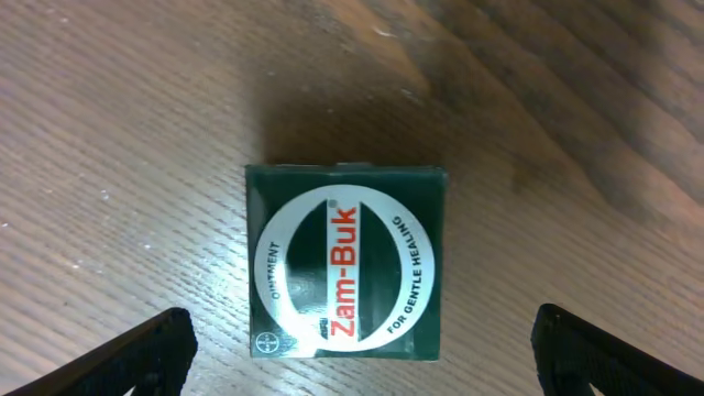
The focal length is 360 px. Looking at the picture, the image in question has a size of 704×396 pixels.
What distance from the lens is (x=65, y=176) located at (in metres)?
0.132

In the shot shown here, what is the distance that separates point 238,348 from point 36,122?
0.113 metres

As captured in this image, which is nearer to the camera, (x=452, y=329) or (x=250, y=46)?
(x=250, y=46)

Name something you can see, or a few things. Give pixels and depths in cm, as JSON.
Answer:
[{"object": "dark green square Zam-Buk box", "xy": [347, 264], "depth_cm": 11.1}]

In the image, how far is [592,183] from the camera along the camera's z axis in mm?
135

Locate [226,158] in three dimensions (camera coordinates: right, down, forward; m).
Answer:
(-0.047, -0.015, 0.131)

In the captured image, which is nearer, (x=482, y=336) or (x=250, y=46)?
(x=250, y=46)

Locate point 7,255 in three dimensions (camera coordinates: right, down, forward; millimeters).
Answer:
(-135, 22, 138)

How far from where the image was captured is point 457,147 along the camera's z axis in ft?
0.432

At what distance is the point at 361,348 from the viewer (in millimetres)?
117

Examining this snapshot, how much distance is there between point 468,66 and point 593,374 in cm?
10.1

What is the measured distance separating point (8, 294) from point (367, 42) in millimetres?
170

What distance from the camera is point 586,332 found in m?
0.070

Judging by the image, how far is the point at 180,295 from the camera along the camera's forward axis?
14.1 centimetres

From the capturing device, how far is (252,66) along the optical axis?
0.126 m

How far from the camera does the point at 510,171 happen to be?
0.133 meters

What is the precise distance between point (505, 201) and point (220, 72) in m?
0.115
